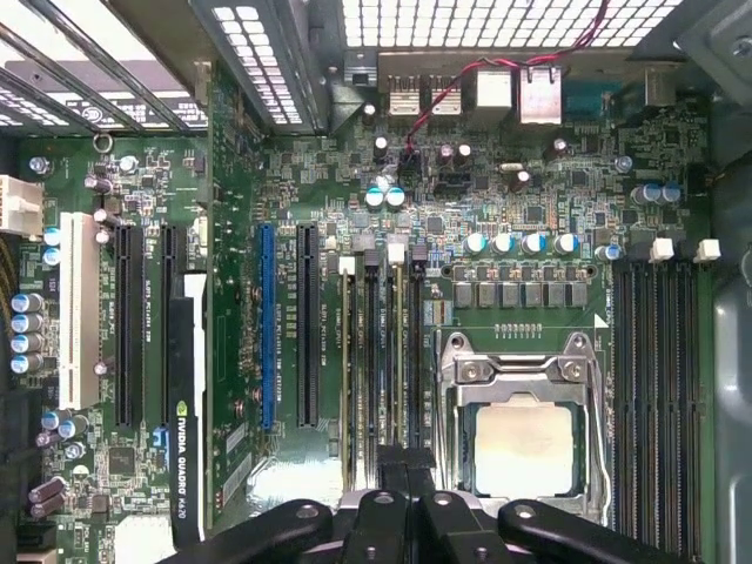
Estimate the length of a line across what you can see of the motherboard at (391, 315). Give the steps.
Real size: about 31.1 cm
Edges: (27, 317), (708, 314)
Size in the image = sqrt((708 - 27)^2 + (317 - 314)^2) = 681 px
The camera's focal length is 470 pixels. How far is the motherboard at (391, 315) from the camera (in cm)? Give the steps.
Depth = focal length * real size / size in the image = 470 * 31.1 / 681 = 21.5 cm
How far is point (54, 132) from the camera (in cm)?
21.0
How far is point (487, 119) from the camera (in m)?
0.201
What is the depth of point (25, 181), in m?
0.214
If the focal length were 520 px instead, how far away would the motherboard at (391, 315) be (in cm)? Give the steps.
Depth = focal length * real size / size in the image = 520 * 31.1 / 681 = 23.7 cm
